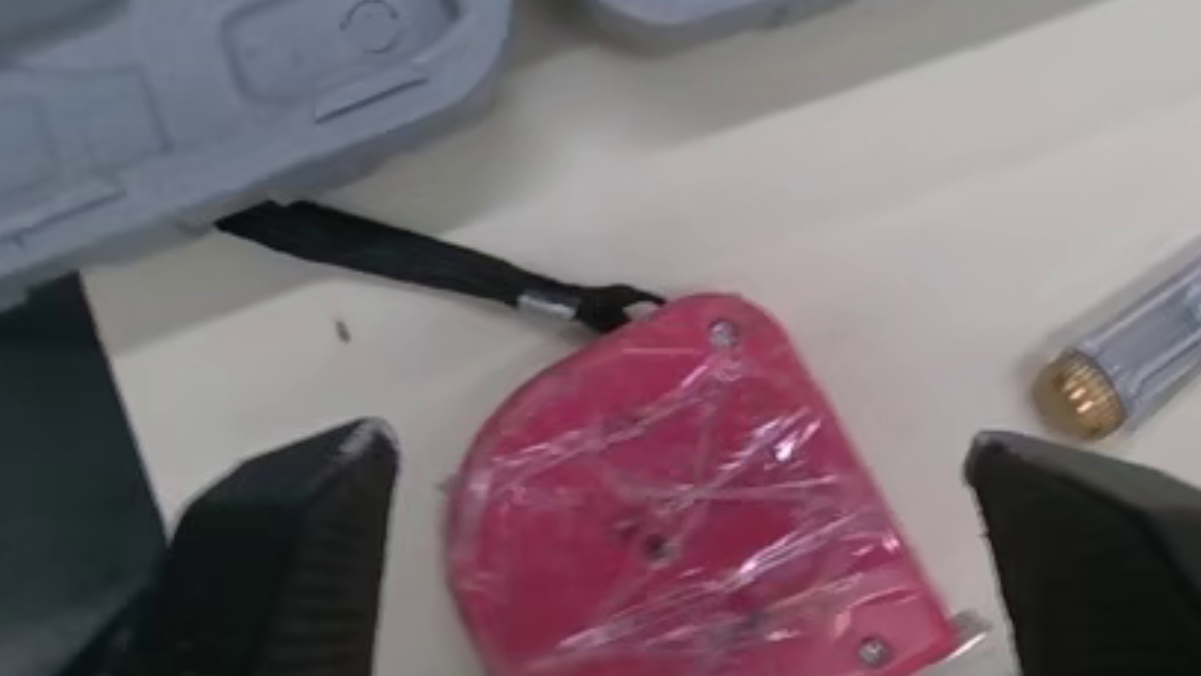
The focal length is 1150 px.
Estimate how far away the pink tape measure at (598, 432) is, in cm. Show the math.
True size ≈ 5.1 cm
Edge pixels: (444, 522), (781, 327)
Size in pixels = √((781 - 444)² + (522 - 327)²) = 389 px
Depth = focal length · true size / size in pixels = 1150 · 5.1 / 389 = 15.1 cm
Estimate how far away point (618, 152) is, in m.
0.17
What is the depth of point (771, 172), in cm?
16.7
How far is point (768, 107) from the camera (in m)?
0.17
